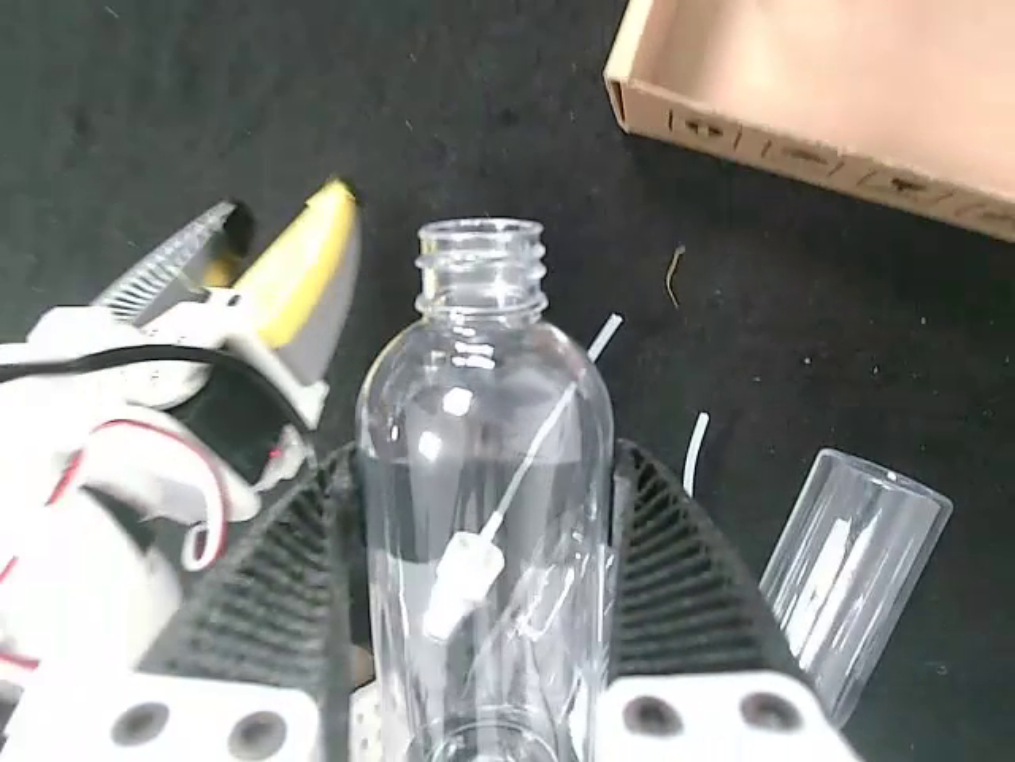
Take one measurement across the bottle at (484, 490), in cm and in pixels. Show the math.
Real size ≈ 4.2 cm
Endpoints: (363, 490), (609, 490)
Size in the image = 609 − 363 = 246 px
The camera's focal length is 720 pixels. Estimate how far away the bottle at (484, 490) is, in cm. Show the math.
Depth = focal length × real size ÷ size in the image = 720 × 4.2 ÷ 246 = 12.3 cm
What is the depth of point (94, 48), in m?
0.312
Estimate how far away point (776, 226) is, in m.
0.258
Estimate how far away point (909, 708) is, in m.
0.259
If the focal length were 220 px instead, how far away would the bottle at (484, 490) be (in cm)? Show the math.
Depth = focal length × real size ÷ size in the image = 220 × 4.2 ÷ 246 = 3.8 cm
